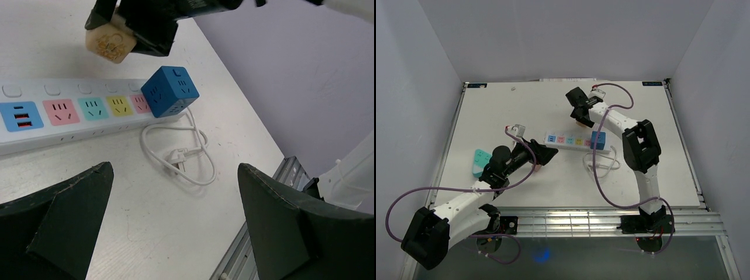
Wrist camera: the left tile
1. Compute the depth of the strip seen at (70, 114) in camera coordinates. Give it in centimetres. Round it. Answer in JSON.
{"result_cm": 28}
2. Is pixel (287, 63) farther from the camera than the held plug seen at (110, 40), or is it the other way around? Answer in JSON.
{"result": "pixel (287, 63)"}
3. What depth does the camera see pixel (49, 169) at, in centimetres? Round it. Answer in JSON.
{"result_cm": 27}
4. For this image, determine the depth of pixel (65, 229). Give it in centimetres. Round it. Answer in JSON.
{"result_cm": 9}
